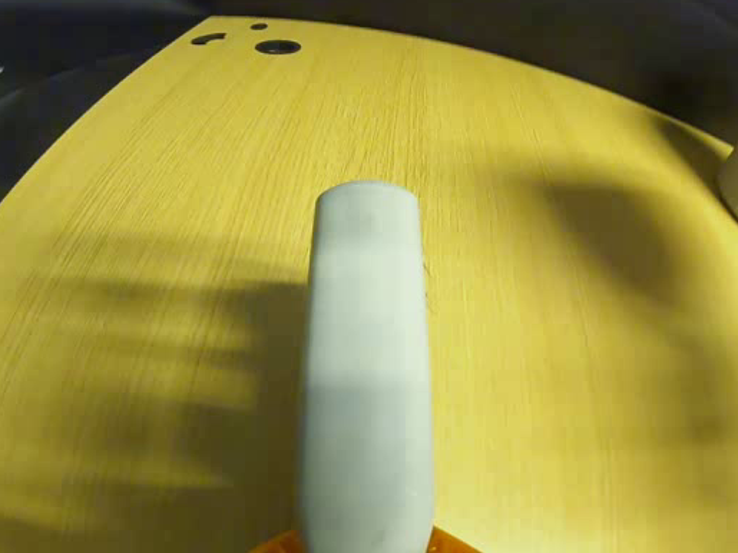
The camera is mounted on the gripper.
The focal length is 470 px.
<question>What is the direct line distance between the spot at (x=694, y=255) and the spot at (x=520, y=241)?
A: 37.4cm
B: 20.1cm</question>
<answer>B</answer>
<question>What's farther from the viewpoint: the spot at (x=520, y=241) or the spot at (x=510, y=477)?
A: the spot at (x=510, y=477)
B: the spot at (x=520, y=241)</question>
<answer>B</answer>
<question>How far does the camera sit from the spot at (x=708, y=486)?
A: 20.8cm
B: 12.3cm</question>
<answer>A</answer>
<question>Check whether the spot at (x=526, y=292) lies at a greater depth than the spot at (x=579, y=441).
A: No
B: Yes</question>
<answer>B</answer>
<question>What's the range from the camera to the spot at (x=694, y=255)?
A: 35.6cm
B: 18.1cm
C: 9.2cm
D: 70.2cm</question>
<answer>A</answer>
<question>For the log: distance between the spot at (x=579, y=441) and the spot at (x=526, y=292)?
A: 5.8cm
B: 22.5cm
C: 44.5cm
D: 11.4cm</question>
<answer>D</answer>
